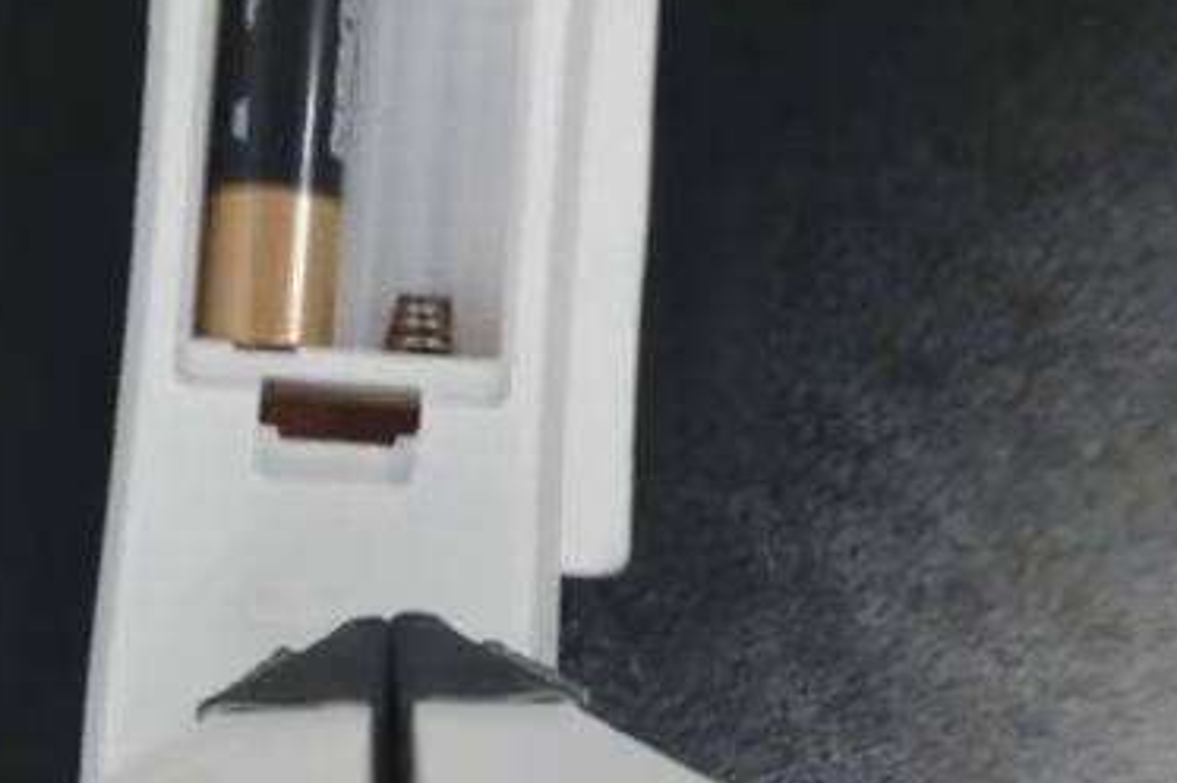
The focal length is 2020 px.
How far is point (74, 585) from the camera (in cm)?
22.3
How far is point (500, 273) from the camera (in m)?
0.210
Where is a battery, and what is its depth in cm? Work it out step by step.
Location: (282, 115)
Endpoints: (216, 97), (352, 107)
Apparent span = √((352 − 216)² + (107 − 97)²) = 136 px
True span ≈ 1.4 cm
Depth = focal length × true span ÷ apparent span = 2020 × 1.4 ÷ 136 = 20.8 cm
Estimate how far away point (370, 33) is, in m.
0.211
